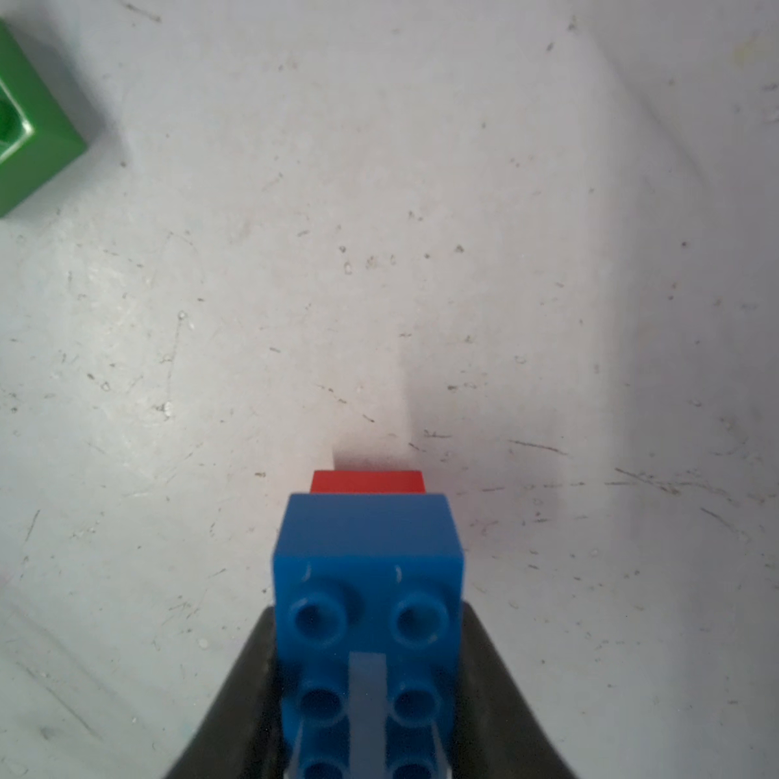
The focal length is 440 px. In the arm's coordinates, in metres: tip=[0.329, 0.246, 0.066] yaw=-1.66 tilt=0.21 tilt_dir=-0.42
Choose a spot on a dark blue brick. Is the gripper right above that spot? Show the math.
Dark blue brick: pixel (367, 573)
Where the gripper would land: (365, 630)
Gap right in the image: about 0.000 m
Gap up in the image: about 0.026 m
Image right, in the arm's axes = (cos(yaw), sin(yaw)) = (cos(-1.66), sin(-1.66)) = (-0.089, -0.996)
Image up, in the arm's axes = (-sin(yaw), cos(yaw)) = (0.996, -0.089)
Move = gap right * image right + gap up * image up = 0.000 * (-0.089, -0.996) + 0.026 * (0.996, -0.089) = (0.026, -0.002) m
New position = tip + move = (0.329, 0.246) + (0.026, -0.002) = (0.355, 0.244) m
Length of the move = sqrt(0.026^2 + (-0.002)^2) = 0.026 m
Lined up (within 0.02 m)? 0.026 >= 0.02, so no
